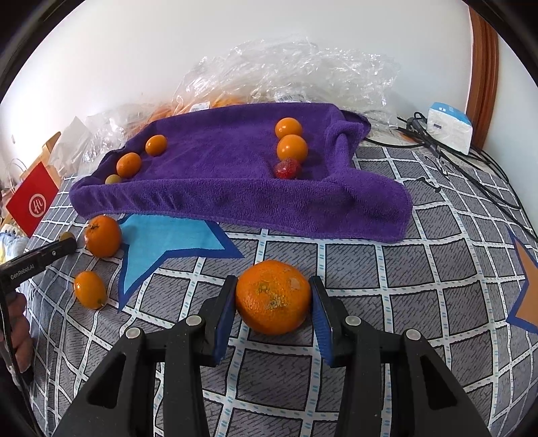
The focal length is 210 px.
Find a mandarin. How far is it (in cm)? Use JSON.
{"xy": [273, 297], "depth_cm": 9.5}
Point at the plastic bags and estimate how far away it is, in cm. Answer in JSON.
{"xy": [292, 67], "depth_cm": 29.8}
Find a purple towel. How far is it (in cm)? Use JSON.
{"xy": [218, 195], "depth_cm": 14.7}
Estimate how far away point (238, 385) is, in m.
0.086
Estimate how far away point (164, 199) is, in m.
0.162
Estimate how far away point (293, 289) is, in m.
0.099
